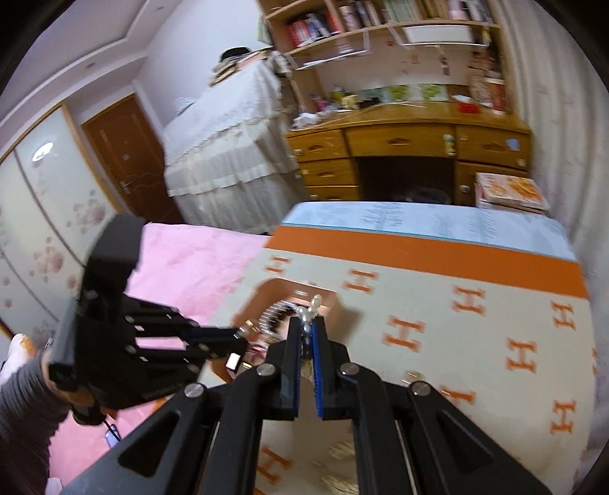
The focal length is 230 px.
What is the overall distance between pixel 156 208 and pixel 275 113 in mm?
2483

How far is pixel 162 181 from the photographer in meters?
2.702

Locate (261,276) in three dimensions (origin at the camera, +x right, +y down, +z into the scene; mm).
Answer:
(-87, 27, 452)

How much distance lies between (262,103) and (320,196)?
2.136 feet

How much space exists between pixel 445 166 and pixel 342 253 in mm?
824

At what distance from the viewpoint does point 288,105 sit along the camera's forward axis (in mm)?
1145

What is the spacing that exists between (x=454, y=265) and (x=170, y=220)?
344.5cm

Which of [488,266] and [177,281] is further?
[177,281]

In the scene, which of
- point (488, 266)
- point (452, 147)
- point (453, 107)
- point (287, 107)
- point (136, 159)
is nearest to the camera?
point (488, 266)

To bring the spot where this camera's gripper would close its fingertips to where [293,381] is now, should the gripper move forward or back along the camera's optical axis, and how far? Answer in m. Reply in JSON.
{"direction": "back", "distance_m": 0.051}

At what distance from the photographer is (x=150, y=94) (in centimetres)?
191.4

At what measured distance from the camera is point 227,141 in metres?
1.265

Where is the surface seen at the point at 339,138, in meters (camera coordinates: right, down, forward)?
(0.157, -0.575, 0.968)

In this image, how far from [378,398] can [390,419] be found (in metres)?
0.010

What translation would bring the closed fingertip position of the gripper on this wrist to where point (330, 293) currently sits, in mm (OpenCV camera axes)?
(32, 5, 179)

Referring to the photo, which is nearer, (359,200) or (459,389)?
(459,389)

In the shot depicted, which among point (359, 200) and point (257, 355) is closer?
point (257, 355)

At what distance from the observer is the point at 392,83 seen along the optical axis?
1009 mm

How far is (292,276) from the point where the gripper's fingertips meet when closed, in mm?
294

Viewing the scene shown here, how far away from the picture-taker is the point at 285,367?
0.279 ft

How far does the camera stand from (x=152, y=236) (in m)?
1.323

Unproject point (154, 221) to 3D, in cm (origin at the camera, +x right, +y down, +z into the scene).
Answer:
(-209.6, -57.1, 271.4)

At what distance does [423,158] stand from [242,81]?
1.119 metres

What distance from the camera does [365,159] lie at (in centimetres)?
107.8

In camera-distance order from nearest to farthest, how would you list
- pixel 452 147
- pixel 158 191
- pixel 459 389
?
1. pixel 459 389
2. pixel 452 147
3. pixel 158 191

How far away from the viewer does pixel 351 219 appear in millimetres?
486

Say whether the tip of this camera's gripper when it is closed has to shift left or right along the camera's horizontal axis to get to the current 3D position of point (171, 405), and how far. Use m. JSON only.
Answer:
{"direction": "left", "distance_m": 0.045}
